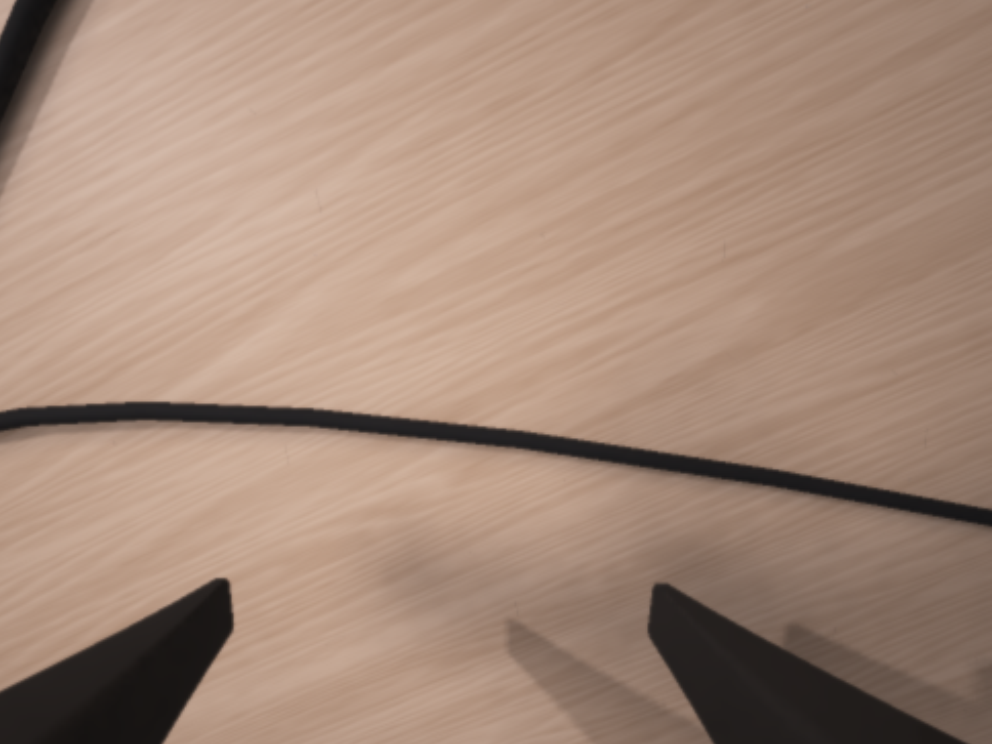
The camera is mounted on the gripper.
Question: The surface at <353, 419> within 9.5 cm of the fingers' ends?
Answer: yes

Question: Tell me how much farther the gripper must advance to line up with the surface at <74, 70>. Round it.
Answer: 6 cm

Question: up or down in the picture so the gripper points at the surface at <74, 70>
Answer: up

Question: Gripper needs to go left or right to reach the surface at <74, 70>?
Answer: left

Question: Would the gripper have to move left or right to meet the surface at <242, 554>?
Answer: left

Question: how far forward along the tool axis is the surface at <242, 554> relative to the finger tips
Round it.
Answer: 6 cm

